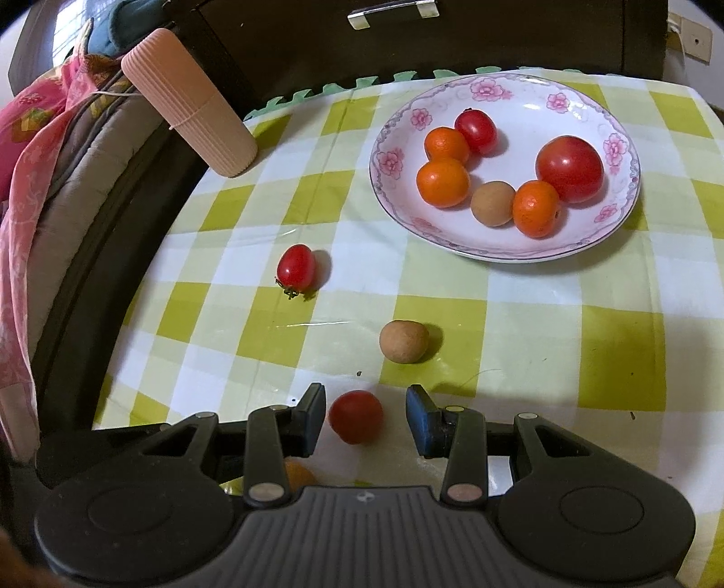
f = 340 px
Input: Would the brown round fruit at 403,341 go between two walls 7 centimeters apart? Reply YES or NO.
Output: YES
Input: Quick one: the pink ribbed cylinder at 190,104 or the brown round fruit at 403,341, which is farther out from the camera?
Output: pink ribbed cylinder
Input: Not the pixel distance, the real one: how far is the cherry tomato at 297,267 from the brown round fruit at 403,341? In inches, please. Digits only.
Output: 4
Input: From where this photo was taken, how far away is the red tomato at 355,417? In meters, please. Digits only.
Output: 0.16
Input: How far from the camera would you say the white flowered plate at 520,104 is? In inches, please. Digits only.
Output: 8
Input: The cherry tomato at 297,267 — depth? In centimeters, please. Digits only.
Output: 22
